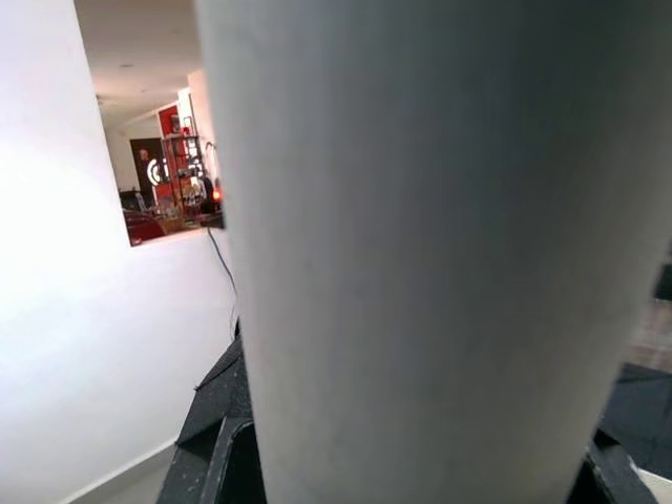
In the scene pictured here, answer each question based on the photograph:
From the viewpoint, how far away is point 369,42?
0.141 ft

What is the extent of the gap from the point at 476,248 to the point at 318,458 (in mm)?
36

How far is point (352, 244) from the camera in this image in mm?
47

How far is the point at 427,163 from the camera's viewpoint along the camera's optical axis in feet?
0.143

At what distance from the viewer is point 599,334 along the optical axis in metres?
0.050

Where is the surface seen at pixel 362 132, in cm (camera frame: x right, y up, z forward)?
(0.3, 1.2, 4.4)

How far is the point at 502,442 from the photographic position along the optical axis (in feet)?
0.175

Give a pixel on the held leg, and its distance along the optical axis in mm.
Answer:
[420, 252], 46 mm

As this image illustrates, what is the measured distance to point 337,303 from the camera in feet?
0.162

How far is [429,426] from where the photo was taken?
0.053 metres

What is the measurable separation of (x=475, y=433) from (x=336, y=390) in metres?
0.018

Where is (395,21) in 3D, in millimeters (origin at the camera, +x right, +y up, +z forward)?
(6, 23, 43)

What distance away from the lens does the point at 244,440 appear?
66mm

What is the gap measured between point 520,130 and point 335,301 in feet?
0.087
